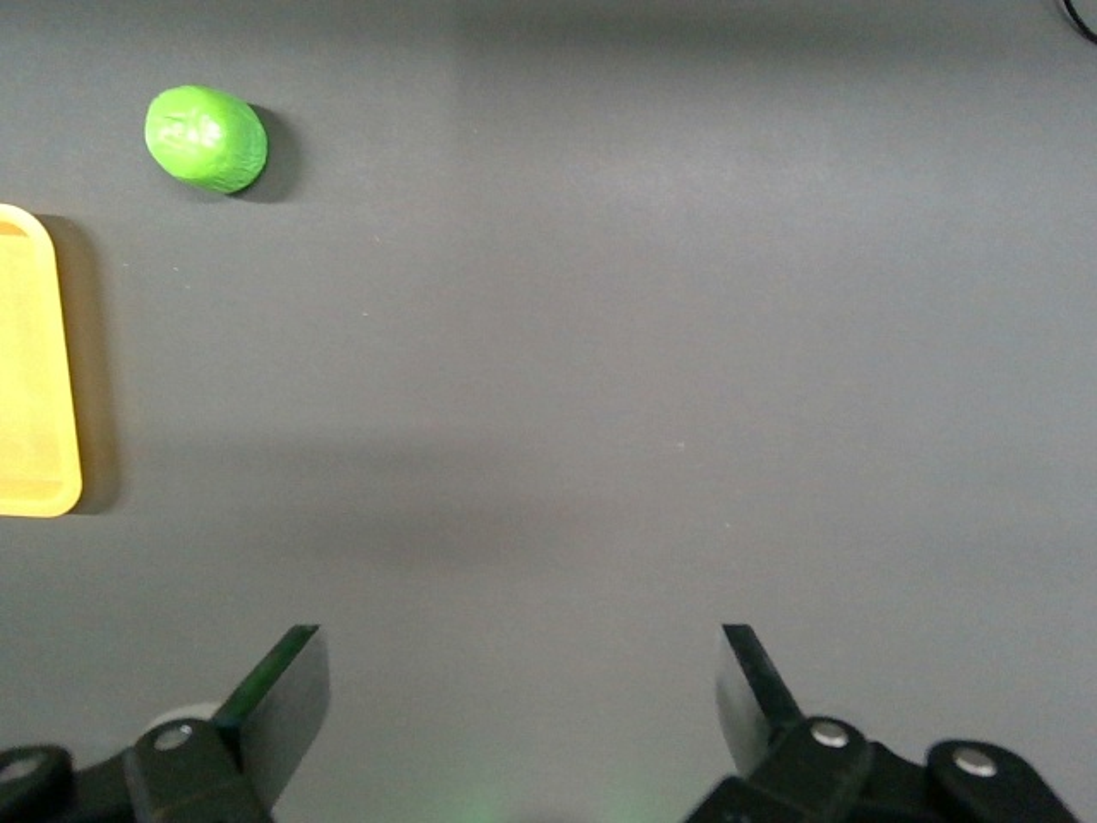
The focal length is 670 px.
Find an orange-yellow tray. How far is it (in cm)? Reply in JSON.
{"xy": [40, 458], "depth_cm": 58.9}
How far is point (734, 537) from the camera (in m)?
0.588
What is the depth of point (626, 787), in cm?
65.2
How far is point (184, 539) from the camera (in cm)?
60.5
